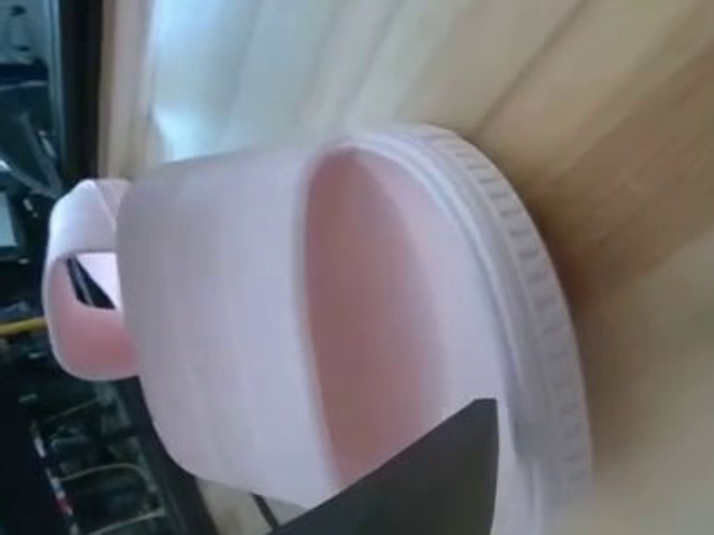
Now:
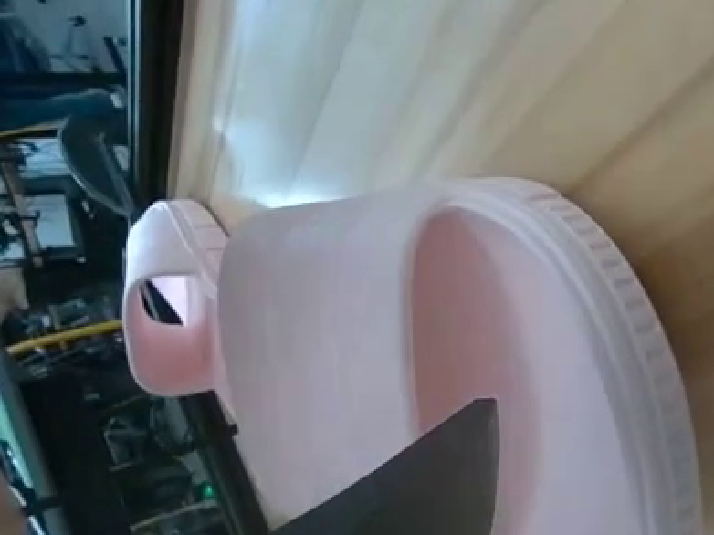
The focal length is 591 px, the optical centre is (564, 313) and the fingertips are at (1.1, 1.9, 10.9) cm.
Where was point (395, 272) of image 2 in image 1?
[287, 215]
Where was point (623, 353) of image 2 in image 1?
[515, 308]
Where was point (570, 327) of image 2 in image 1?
[467, 281]
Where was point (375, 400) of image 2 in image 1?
[271, 362]
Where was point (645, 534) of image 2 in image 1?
[530, 475]
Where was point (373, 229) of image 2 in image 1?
[268, 170]
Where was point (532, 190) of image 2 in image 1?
[431, 132]
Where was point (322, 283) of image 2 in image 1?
[220, 230]
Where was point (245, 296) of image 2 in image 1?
[147, 251]
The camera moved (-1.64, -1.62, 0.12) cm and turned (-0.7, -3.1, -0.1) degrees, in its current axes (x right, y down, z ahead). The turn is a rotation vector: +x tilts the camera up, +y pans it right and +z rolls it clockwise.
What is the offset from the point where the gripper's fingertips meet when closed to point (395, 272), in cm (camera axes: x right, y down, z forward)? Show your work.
Match in image 1: (287, 215)
Lens distortion: small
With the camera's turn undone = (287, 215) rotated by (0.7, 3.1, 0.1) degrees = (325, 209)
Shift in x = 325 − 395 = -70 px
Pixels from centre = 325 − 564 = -239 px
Depth = (focal length × move right − pixels from centre × move ahead) ÷ shift = (591 × (-1.64) − (-239) × 0.12) ÷ (-70) = (-969.24 − (-28.68)) ÷ (-70) = -940.56 ÷ (-70) = 13.4 cm
Right of the camera = (x − centre x) × depth ÷ focal length = (395 − 564) × 13.4 ÷ 591 = -3.8 cm
Down from the camera = (y − centre y) × depth ÷ focal length = (272 − 313) × 13.4 ÷ 591 = -0.9 cm
Offset = (right, down, depth) − fingertips = (-3.8, -0.9, 13.4) − (1.1, 1.9, 10.9) = (-4.9, -2.8, 2.5) cm
Would closing now pinch that exact spot? no
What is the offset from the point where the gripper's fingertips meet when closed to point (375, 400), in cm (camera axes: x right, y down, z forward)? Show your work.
Match in image 1: (271, 362)
Lens distortion: small
With the camera's turn undone = (271, 362) rotated by (0.7, 3.1, 0.1) degrees = (310, 353)
Shift in x = 310 − 375 = -65 px
Pixels from centre = 310 − 564 = -254 px
Depth = (focal length × move right − pixels from centre × move ahead) ÷ shift = (591 × (-1.64) − (-254) × 0.12) ÷ (-65) = (-969.24 − (-30.48)) ÷ (-65) = -938.76 ÷ (-65) = 14.4 cm
Right of the camera = (x − centre x) × depth ÷ focal length = (375 − 564) × 14.4 ÷ 591 = -4.6 cm
Down from the camera = (y − centre y) × depth ÷ focal length = (400 − 313) × 14.4 ÷ 591 = 2.1 cm
Offset = (right, down, depth) − fingertips = (-4.6, 2.1, 14.4) − (1.1, 1.9, 10.9) = (-5.7, 0.2, 3.5) cm
Would closing now pinch that exact spot? no
